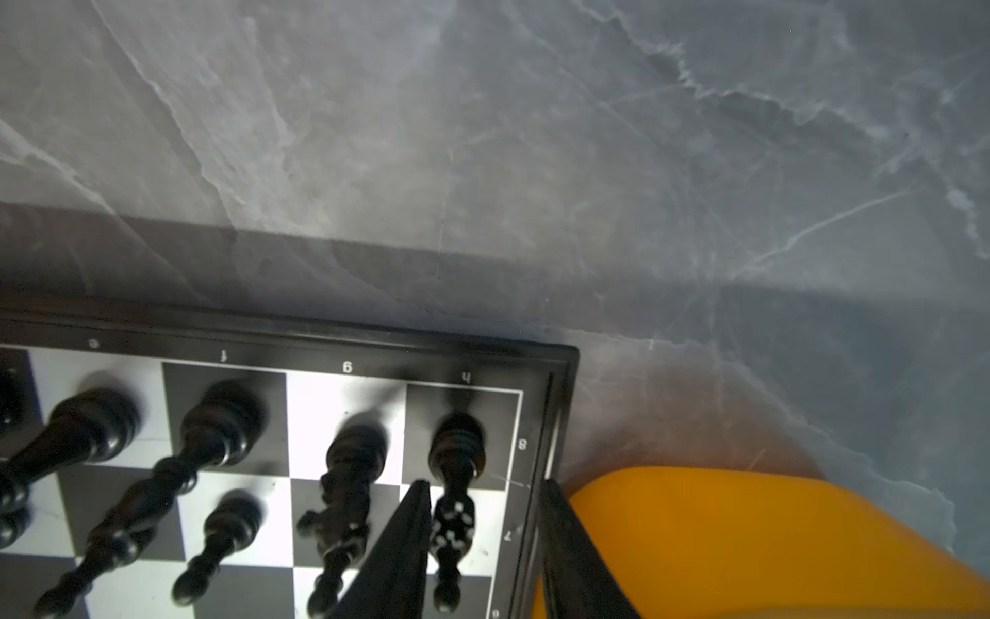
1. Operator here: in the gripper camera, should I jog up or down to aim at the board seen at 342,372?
up
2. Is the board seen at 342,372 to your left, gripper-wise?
Yep.
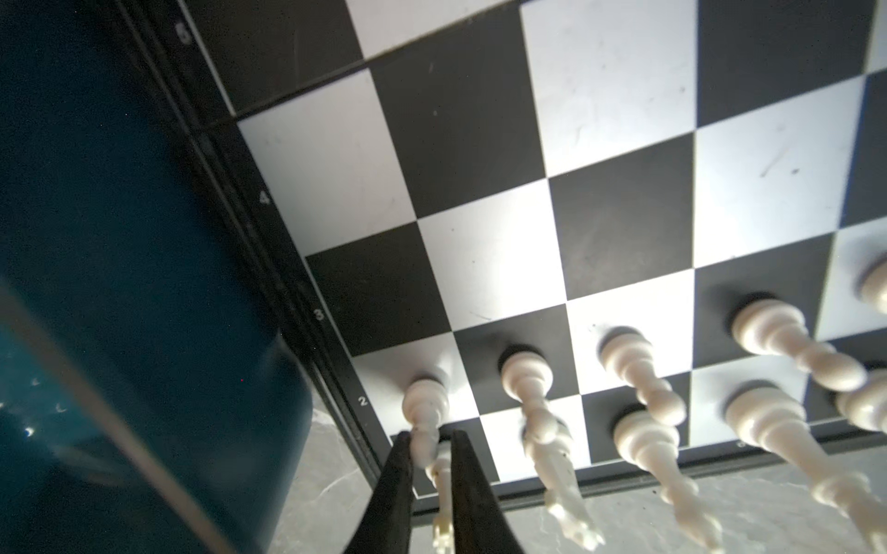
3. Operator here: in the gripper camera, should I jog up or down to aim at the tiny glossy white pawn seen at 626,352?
up
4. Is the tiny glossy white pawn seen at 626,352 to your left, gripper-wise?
Nope.
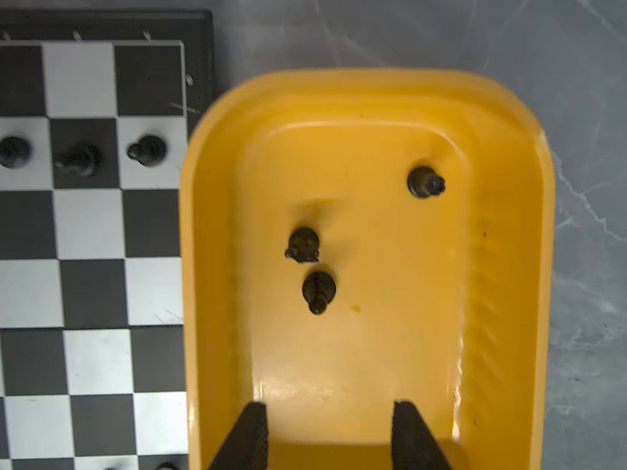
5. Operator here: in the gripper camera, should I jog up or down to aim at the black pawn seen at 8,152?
up
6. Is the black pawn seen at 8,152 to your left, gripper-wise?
Yep.
